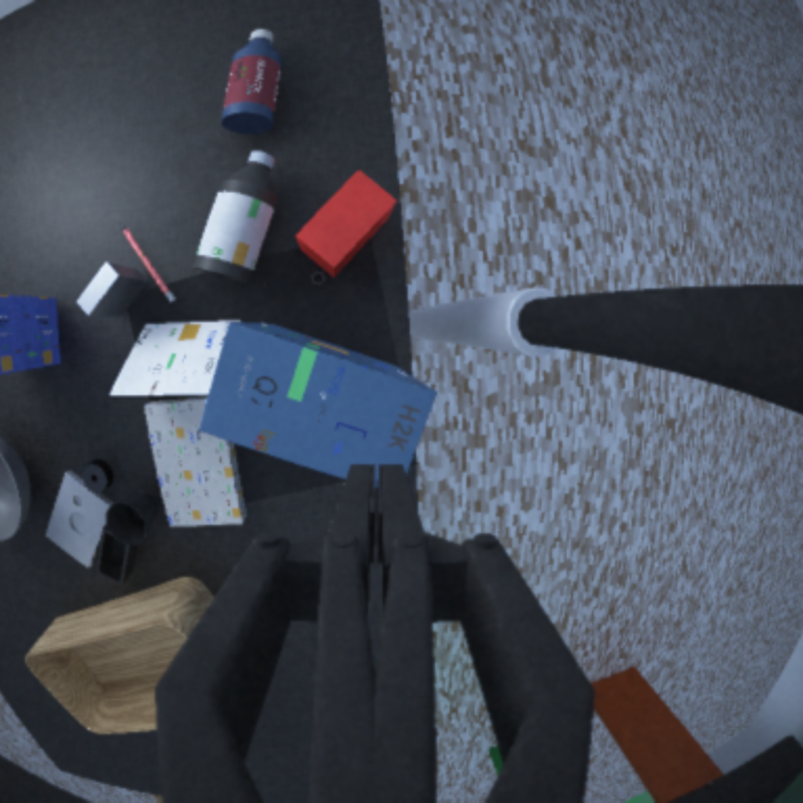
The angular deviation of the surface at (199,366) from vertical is 35°.
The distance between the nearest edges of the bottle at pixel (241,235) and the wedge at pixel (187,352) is 5 centimeters.
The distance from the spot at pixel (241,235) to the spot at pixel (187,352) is 14 centimeters.
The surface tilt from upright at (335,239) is 90°.
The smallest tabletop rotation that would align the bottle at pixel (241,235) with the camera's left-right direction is 72°.
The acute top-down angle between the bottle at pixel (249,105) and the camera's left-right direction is 86°.
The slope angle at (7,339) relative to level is 90°.
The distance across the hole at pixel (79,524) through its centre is 4 centimeters.
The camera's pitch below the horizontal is 76°.
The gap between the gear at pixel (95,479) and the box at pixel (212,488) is 8 centimeters.
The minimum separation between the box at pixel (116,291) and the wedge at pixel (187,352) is 4 centimeters.
